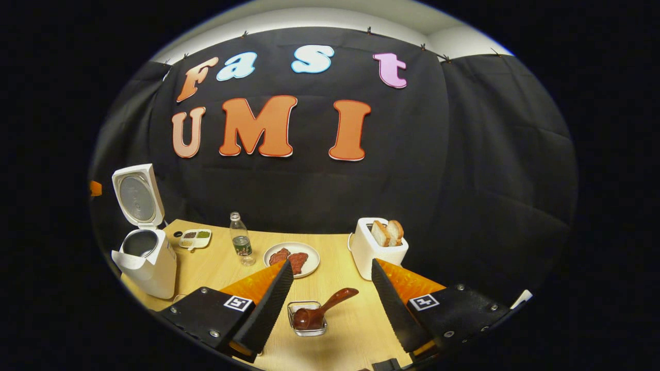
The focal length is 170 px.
Does point [245, 216] lie beyond 23 inches of the camera? (Y/N) Answer: Y.
Does point [338, 90] lie beyond 10 inches of the camera? (Y/N) Answer: Y.
Does point [306, 122] lie beyond 70 inches of the camera? (Y/N) Answer: N.
Does point [394, 239] lie beyond 23 inches of the camera? (Y/N) Answer: N.
Does point [349, 105] lie beyond 50 inches of the camera? (Y/N) Answer: N.
